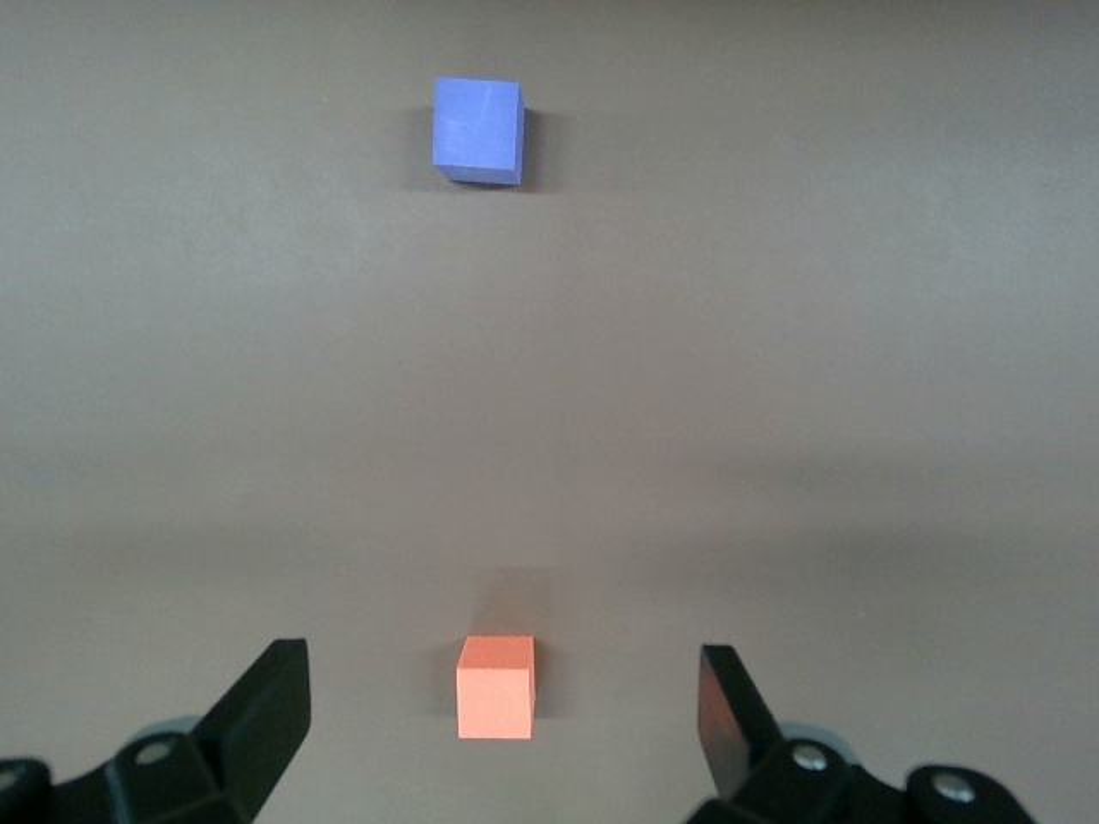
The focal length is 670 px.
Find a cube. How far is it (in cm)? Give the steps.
Pixel: (498, 661)
Opposite edges: (457, 687), (534, 687)
Size in the image = 534 - 457 = 77 px
True size ≈ 6.4 cm
Depth = focal length · true size / size in the image = 670 · 6.4 / 77 = 55.7 cm
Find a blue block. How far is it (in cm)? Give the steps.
Pixel: (478, 112)
Opposite edges: (435, 129), (522, 133)
Size in the image = √((522 - 435)² + (133 - 129)²) = 87 px
True size ≈ 6.3 cm
Depth = focal length · true size / size in the image = 670 · 6.3 / 87 = 48.5 cm
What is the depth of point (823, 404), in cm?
55.7
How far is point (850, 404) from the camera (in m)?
0.56
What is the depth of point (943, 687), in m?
0.60
